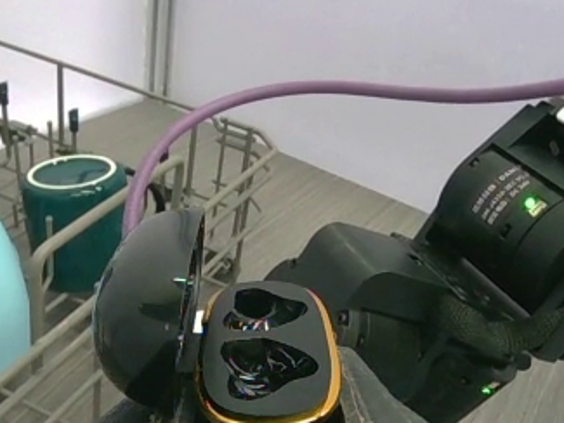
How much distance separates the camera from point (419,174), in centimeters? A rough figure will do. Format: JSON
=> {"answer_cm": 86}
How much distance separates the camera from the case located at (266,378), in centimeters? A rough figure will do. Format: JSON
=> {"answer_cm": 11}
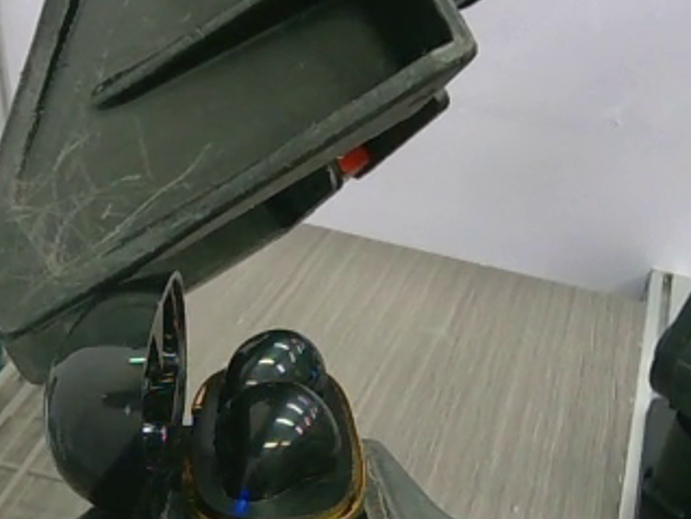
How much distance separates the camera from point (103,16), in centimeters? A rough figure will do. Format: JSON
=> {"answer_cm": 13}
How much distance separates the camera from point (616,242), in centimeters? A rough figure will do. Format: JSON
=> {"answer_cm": 79}
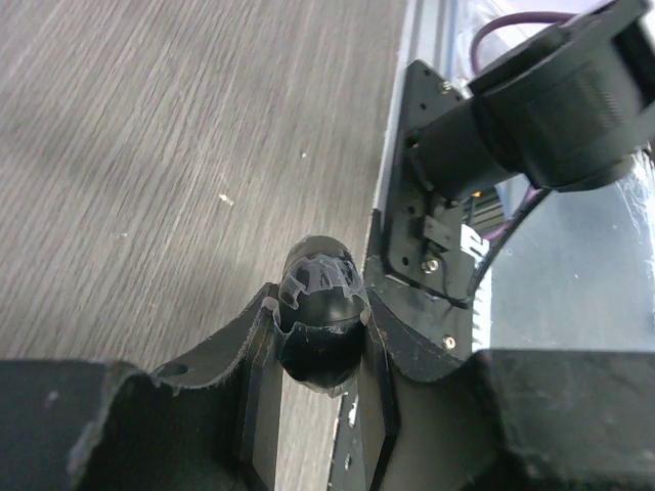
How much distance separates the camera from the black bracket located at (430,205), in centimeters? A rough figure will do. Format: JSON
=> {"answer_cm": 29}
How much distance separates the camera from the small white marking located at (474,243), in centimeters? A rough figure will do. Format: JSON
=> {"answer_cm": 33}
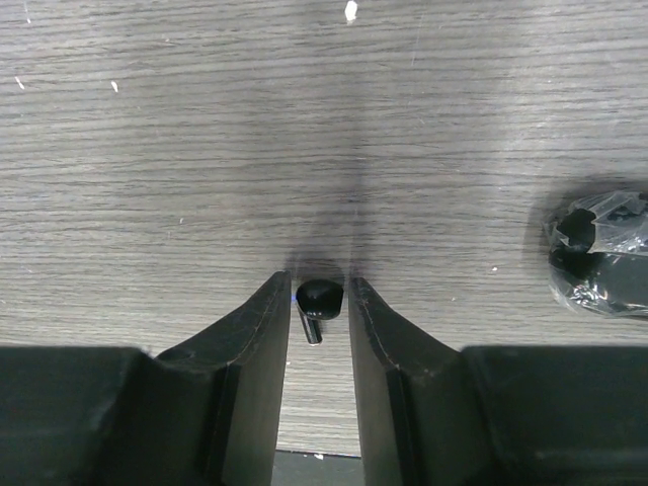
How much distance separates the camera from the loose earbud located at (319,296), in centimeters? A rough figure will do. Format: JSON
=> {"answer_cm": 15}
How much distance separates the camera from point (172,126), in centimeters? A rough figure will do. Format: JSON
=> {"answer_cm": 13}
